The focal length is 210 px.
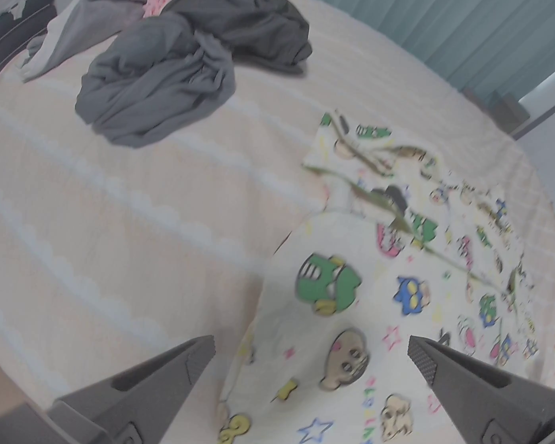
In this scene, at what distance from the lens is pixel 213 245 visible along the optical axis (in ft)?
0.510

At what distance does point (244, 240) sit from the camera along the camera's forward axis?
0.532ft

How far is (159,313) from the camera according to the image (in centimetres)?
12.6

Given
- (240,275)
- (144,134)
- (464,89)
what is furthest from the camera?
(464,89)

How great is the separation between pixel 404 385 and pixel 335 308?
0.116 m

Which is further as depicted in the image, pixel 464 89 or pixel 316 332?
pixel 464 89

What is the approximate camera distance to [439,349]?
0.056 m

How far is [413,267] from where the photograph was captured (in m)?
0.183

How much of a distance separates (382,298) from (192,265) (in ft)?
0.534

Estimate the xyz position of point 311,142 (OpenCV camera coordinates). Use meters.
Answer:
(0.037, -0.091, 0.227)

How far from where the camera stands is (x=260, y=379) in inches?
4.24

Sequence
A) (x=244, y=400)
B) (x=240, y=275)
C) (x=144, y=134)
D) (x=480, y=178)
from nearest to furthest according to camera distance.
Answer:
1. (x=244, y=400)
2. (x=240, y=275)
3. (x=144, y=134)
4. (x=480, y=178)

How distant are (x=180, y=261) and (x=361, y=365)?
16.1cm

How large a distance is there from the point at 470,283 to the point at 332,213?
0.236m

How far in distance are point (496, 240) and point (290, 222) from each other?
0.393 meters

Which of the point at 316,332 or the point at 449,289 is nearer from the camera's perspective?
the point at 316,332

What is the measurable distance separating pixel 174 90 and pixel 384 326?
29.1 centimetres

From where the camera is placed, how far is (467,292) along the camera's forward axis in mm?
192

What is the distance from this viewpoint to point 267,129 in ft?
0.722

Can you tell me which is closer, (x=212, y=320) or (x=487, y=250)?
(x=212, y=320)

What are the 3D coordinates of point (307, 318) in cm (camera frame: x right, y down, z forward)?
(1.8, 6.0, 11.9)

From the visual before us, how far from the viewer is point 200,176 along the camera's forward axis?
0.179 metres

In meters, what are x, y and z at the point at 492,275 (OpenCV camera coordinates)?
(0.343, 0.081, 0.215)
